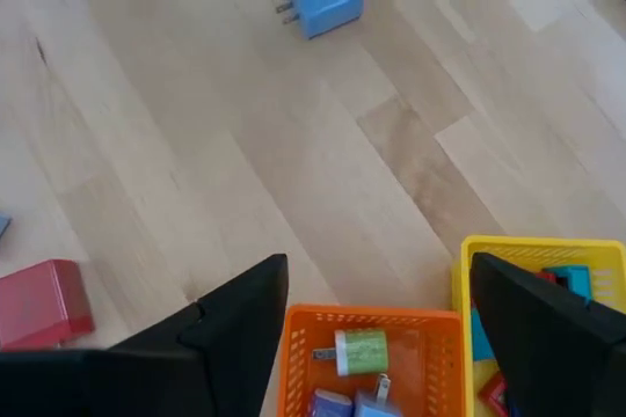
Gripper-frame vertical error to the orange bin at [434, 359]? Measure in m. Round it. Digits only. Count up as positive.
-0.14
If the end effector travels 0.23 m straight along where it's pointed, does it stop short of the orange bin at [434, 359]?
nope
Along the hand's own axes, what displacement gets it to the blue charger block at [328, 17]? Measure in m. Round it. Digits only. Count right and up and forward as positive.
(-0.03, +0.09, +0.26)
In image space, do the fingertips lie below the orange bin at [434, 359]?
nope
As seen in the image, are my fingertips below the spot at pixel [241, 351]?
nope
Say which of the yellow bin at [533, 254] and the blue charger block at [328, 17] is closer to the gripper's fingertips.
yellow bin
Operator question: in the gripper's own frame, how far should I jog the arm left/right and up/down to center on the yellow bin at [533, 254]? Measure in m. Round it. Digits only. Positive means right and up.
(+0.12, -0.07)
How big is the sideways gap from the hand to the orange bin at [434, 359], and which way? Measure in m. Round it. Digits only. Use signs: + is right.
+0.05
